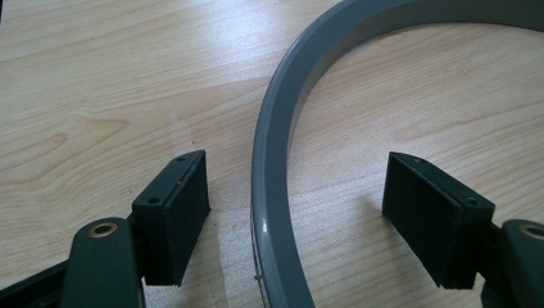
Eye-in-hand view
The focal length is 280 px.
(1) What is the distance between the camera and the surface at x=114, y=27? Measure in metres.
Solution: It's roughly 0.158 m from the lens.
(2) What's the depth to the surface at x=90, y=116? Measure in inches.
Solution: 5.0 in, roughly.
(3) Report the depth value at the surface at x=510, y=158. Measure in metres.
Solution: The camera is 0.120 m from the surface at x=510, y=158.
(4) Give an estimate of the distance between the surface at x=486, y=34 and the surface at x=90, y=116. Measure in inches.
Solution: The distance is about 8.6 in.
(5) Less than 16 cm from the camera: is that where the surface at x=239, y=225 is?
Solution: yes
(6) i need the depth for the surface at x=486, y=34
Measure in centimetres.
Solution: It's about 16.2 cm away.
